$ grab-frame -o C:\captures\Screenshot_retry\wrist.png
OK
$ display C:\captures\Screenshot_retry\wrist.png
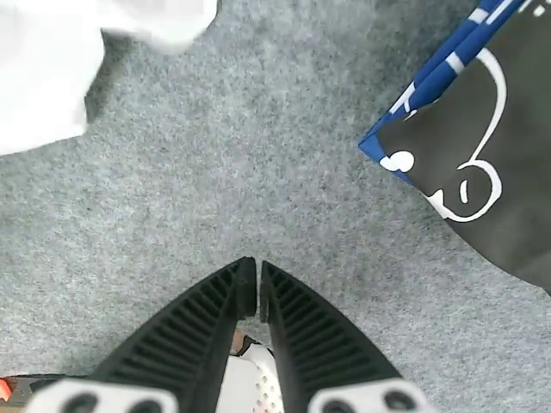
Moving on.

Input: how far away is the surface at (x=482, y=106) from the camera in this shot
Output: 6.0 inches.
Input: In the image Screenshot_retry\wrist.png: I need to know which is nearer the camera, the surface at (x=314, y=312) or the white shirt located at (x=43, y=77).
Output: The surface at (x=314, y=312).
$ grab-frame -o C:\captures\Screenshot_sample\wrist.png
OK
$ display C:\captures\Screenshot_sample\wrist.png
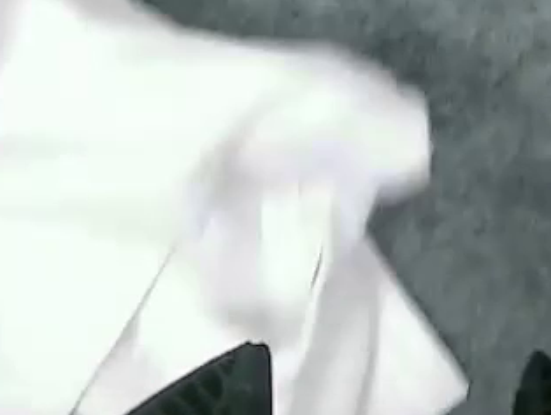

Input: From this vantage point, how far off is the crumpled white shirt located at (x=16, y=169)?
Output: 8.5 inches.
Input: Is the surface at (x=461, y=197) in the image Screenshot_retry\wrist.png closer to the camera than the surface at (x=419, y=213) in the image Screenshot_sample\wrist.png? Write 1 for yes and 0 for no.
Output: 1
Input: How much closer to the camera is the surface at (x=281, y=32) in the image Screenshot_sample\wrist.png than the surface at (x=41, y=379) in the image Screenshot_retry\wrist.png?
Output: 2.7 inches.
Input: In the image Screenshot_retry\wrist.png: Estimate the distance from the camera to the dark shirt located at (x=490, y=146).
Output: 6.4 inches.
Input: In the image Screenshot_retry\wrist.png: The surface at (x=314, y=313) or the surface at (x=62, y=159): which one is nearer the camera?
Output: The surface at (x=314, y=313).
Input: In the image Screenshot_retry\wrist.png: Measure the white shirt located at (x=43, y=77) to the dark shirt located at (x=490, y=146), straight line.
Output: 8.0 inches.
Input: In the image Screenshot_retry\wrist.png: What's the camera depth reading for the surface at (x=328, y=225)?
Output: 8.6 inches.
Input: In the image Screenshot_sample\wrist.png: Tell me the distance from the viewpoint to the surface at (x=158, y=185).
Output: 8.5 inches.
